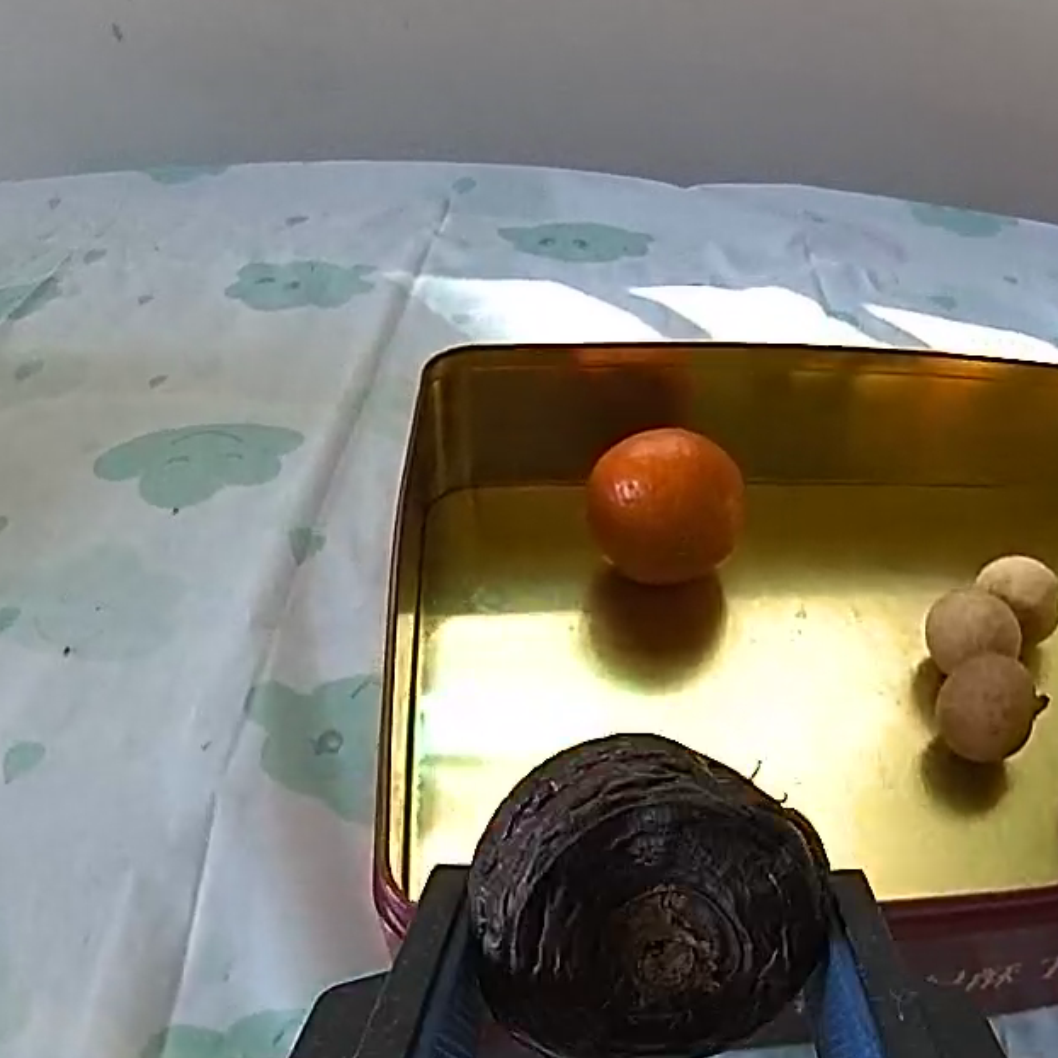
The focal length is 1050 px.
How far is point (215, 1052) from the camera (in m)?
0.178
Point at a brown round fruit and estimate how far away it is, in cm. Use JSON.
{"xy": [992, 703], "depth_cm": 23.3}
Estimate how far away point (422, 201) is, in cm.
46.3
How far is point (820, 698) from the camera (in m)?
0.257
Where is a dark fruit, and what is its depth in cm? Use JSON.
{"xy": [652, 910], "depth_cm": 10.2}
